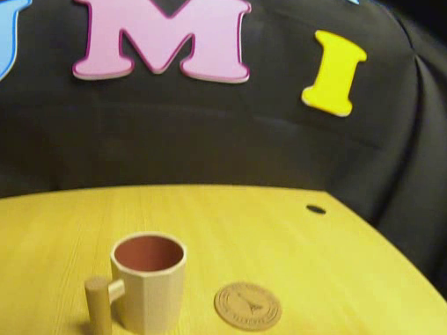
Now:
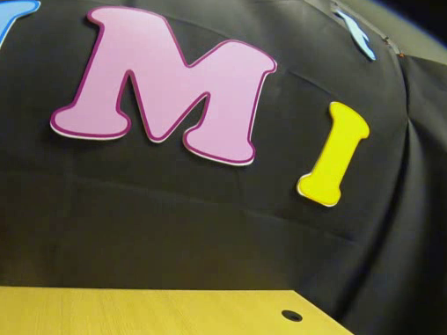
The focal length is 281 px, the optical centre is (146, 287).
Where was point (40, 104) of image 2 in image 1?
[61, 62]
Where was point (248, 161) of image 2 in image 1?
[244, 78]
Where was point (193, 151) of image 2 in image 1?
[192, 76]
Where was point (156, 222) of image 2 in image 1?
[175, 130]
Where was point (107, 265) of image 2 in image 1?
[143, 169]
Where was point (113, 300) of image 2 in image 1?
[150, 196]
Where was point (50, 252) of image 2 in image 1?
[95, 163]
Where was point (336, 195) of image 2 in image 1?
[347, 106]
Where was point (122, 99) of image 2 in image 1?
[123, 48]
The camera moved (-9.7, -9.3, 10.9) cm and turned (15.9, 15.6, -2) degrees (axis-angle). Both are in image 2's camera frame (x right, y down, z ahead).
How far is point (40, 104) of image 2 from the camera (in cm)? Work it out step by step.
Same point in image 1: (61, 62)
Lens distortion: too large to triangulate
Depth: about 30.7 cm
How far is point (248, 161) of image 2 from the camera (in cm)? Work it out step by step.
Same point in image 1: (244, 78)
Lens distortion: too large to triangulate
Depth: about 44.1 cm
